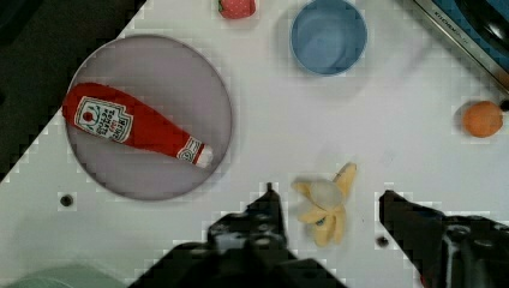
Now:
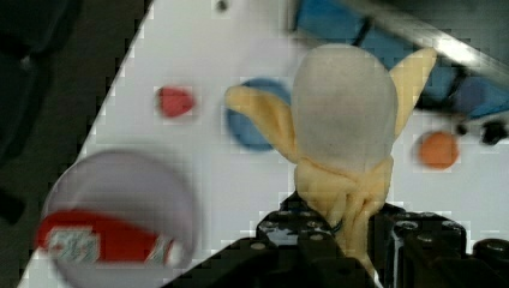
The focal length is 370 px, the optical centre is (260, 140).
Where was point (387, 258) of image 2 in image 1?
on the gripper
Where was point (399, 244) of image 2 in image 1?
on the gripper
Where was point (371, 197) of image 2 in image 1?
moved
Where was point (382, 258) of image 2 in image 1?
on the gripper
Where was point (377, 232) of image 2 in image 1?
on the gripper
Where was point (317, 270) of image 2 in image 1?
on the gripper
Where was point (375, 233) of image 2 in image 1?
on the gripper
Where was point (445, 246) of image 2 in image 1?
on the gripper
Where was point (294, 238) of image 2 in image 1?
on the gripper
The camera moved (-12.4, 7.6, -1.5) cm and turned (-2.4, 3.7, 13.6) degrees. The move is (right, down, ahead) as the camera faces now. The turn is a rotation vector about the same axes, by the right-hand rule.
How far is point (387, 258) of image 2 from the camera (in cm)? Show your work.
Match in image 1: it moves with the camera, so can't triangulate
Depth by eye ≈ 14.2 cm
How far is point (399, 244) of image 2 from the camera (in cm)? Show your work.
Match in image 1: it moves with the camera, so can't triangulate
Depth by eye ≈ 12.8 cm
